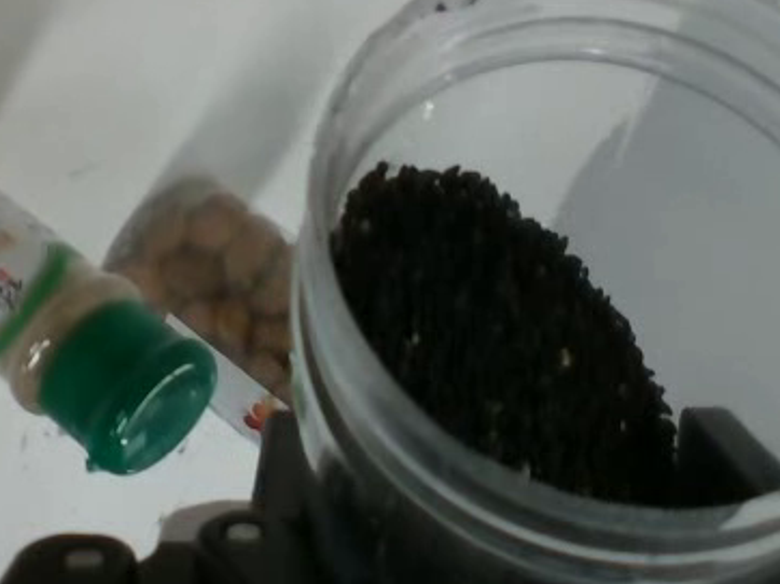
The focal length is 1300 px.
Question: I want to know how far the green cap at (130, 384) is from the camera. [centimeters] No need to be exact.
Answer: 28 centimeters

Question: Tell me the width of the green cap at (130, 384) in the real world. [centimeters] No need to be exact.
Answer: 4 centimeters

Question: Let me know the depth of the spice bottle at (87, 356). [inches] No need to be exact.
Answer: 11 inches

